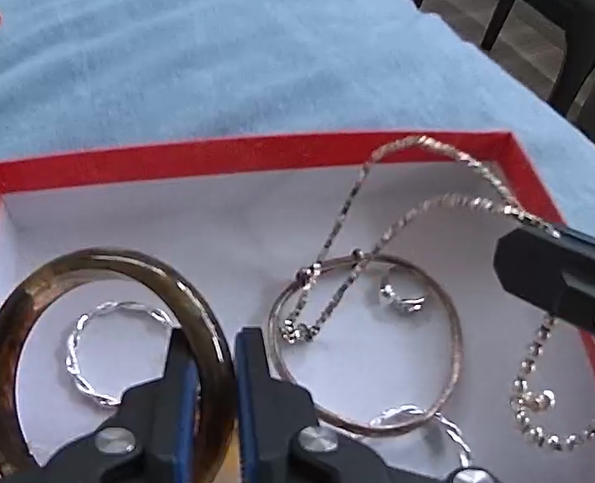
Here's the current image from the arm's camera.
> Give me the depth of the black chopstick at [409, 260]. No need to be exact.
No black chopstick visible.
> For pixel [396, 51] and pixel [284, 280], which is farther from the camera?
Pixel [396, 51].
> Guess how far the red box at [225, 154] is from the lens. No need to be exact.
~17 cm.
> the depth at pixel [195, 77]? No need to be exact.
~23 cm.
